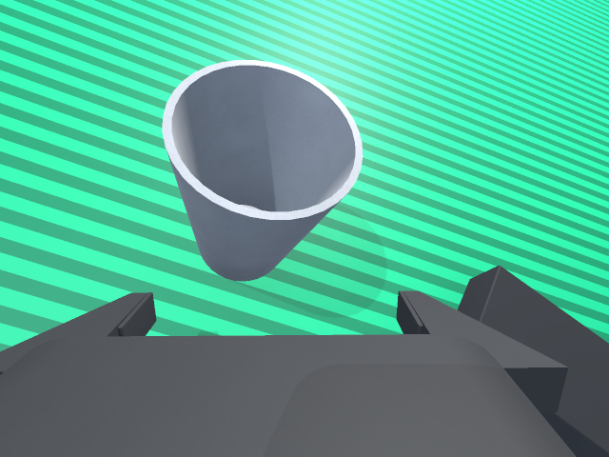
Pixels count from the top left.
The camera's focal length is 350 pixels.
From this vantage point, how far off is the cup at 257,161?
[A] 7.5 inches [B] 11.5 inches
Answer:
[A] 7.5 inches
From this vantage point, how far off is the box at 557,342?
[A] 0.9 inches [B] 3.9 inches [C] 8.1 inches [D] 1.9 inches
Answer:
[C] 8.1 inches
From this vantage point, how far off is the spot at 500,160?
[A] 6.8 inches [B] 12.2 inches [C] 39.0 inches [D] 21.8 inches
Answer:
[B] 12.2 inches
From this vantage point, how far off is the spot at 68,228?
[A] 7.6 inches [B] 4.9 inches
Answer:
[A] 7.6 inches
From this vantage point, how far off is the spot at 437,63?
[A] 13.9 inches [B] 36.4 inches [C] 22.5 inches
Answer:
[A] 13.9 inches
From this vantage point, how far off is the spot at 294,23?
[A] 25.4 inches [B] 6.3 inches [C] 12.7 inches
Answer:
[C] 12.7 inches
